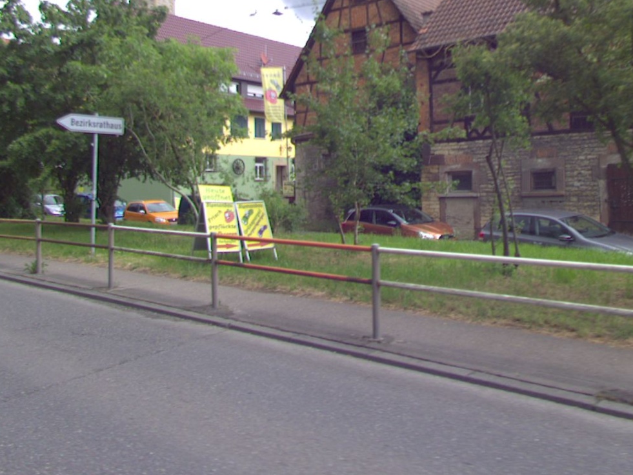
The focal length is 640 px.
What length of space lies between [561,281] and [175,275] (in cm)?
585

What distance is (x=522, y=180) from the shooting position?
793 inches

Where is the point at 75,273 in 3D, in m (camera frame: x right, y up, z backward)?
(-3.94, -0.56, -11.02)

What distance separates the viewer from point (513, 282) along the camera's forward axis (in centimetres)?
841

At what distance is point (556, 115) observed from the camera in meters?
8.18

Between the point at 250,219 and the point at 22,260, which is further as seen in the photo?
the point at 22,260

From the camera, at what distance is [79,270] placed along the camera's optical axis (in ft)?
38.1

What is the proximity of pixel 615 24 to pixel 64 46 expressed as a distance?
15.1m

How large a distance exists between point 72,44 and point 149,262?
9.01 m

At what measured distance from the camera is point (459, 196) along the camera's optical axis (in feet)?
70.9

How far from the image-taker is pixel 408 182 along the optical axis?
11.1 meters

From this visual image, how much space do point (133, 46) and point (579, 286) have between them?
439 inches

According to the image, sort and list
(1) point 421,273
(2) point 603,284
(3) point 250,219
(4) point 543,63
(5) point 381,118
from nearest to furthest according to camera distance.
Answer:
(4) point 543,63 < (2) point 603,284 < (1) point 421,273 < (5) point 381,118 < (3) point 250,219

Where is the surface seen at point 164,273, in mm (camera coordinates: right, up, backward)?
(-2387, -549, -10534)

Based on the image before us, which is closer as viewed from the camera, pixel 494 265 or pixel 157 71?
pixel 494 265

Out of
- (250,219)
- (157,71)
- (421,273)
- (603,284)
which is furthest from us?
(157,71)

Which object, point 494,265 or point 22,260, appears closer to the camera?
point 494,265

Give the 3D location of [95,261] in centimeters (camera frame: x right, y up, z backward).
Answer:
(-410, -42, -1250)

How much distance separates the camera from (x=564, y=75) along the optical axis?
7356 millimetres

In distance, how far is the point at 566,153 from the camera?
19.1 m

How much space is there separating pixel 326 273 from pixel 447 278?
1858mm

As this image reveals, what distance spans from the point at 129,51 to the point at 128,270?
21.0 feet

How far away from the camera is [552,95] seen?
821cm
